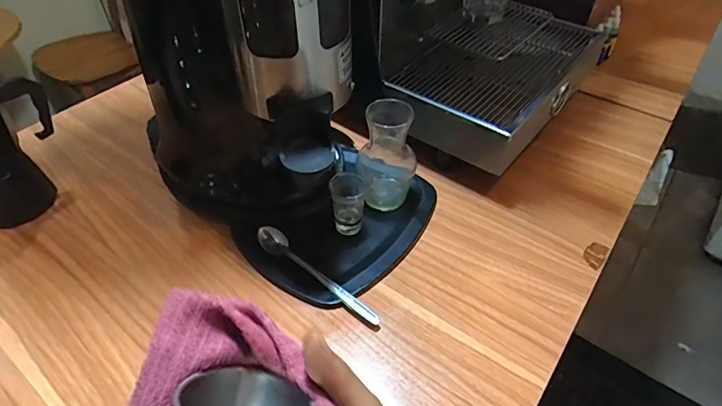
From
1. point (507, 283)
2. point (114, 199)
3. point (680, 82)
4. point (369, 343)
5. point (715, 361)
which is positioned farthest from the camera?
point (715, 361)

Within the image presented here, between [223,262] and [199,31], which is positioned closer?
[199,31]

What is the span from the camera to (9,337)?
0.46 metres

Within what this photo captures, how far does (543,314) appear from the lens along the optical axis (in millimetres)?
482

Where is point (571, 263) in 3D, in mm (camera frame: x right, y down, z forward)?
(244, 71, 527)

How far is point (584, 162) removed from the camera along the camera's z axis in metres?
0.65

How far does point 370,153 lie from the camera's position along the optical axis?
59.6 centimetres

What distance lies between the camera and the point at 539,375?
0.43 meters

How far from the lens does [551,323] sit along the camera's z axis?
0.47 metres

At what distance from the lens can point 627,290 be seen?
1.52 metres

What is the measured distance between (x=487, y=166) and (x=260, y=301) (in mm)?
325

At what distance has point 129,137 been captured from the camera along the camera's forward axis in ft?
2.27

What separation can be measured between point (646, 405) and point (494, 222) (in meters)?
1.17

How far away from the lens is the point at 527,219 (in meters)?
0.58

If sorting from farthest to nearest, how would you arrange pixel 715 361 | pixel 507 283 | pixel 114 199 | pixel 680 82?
1. pixel 715 361
2. pixel 680 82
3. pixel 114 199
4. pixel 507 283

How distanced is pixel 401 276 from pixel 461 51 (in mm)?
310

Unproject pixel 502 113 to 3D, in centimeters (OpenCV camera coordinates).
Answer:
(19.2, -12.1, 61.4)

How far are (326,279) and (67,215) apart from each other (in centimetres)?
35.2

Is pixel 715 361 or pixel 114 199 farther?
pixel 715 361

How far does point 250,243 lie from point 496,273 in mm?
291

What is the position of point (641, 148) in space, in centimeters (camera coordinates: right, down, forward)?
(40.9, -8.0, 66.3)

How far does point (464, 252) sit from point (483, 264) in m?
0.03

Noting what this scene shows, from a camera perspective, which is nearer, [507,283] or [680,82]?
[507,283]
